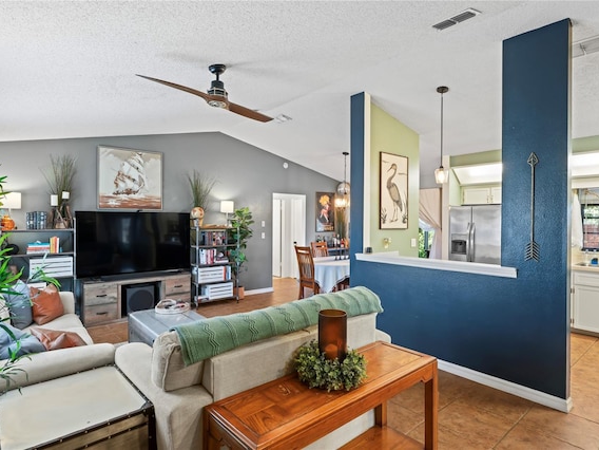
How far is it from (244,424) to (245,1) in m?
2.19

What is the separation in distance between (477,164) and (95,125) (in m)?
5.44

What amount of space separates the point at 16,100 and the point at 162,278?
288 cm

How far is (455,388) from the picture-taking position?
115 inches

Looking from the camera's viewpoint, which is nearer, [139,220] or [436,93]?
[436,93]

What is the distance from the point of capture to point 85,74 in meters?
2.84

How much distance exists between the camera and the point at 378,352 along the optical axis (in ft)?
6.54

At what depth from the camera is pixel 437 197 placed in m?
6.23

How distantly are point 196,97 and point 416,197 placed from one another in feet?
9.92

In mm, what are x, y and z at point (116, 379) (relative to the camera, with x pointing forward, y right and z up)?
(2029, -1049, -886)

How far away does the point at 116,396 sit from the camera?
70.7 inches

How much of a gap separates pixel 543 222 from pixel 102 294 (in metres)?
5.02

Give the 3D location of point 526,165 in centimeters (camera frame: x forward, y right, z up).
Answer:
(276, 177, 46)

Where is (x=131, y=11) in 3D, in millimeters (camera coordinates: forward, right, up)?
(2035, -967, 1227)

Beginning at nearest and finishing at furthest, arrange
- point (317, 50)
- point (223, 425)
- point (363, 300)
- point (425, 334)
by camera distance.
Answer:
point (223, 425), point (363, 300), point (317, 50), point (425, 334)

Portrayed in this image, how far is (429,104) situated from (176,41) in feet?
9.53

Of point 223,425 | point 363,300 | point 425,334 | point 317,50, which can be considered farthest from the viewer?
point 425,334

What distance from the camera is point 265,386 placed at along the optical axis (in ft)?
5.28

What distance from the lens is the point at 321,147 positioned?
6.37m

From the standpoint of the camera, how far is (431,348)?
3.37 m

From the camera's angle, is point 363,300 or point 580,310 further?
point 580,310

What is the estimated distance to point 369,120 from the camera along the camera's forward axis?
161 inches

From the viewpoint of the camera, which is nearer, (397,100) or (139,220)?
(397,100)
